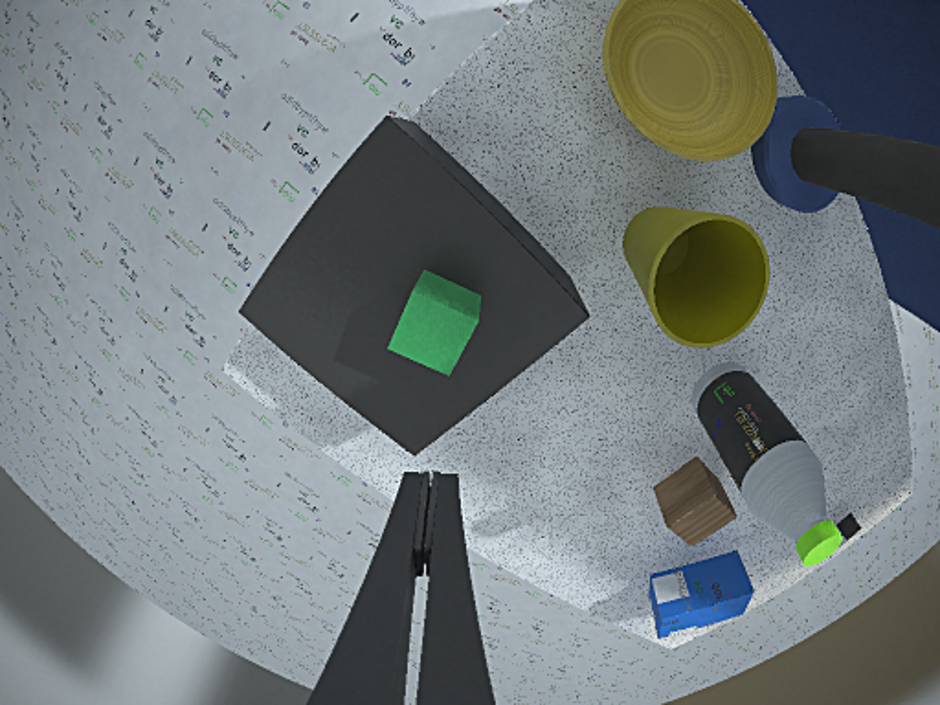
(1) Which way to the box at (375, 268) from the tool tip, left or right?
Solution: left
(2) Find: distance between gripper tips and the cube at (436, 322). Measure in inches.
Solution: 3.6 inches
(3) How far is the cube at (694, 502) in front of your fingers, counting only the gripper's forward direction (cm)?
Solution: 14.5 centimetres
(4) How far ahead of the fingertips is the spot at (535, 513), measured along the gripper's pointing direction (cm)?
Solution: 20.1 centimetres
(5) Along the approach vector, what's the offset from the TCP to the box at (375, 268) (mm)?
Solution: 125 millimetres
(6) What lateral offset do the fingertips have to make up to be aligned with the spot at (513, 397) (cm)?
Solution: 4.6 centimetres to the right
